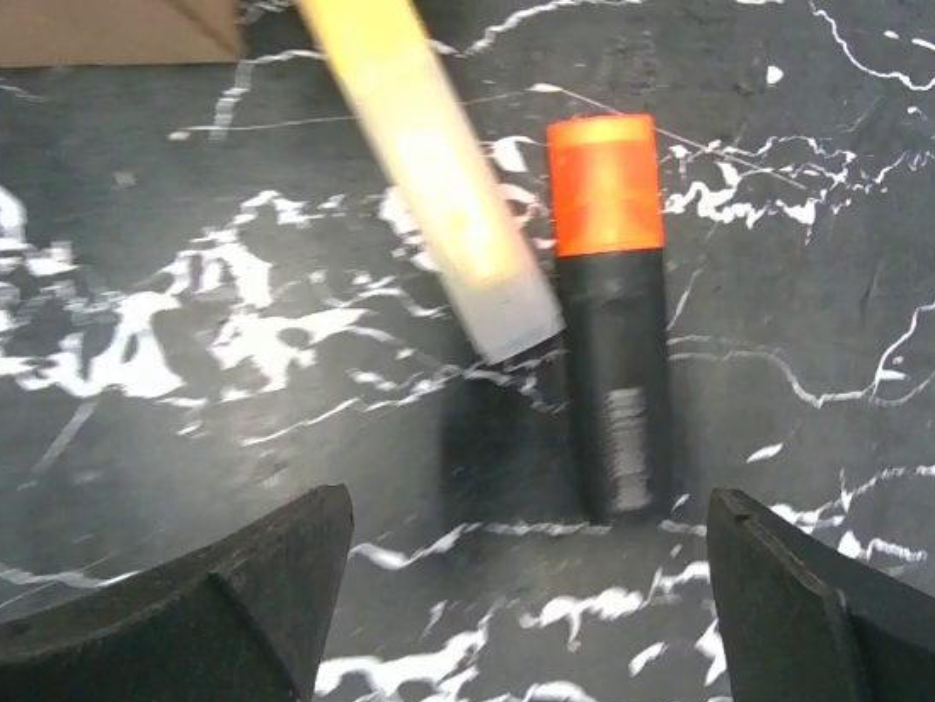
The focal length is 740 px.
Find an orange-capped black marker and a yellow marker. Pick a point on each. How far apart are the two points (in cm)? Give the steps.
Orange-capped black marker: pixel (603, 145), depth ≈ 18.0 cm
Yellow marker: pixel (372, 38), depth ≈ 17.1 cm
Offset in the image plane ≈ 5.9 cm
Depth offset = 18.0 - 17.1 = 0.9 cm
Total distance = √(offset in the image plane² + depth offset²) = √(5.9² + 0.9²) = 6.0 cm
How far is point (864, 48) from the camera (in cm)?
19.6
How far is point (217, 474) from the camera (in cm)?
20.0
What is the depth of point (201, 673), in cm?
8.7
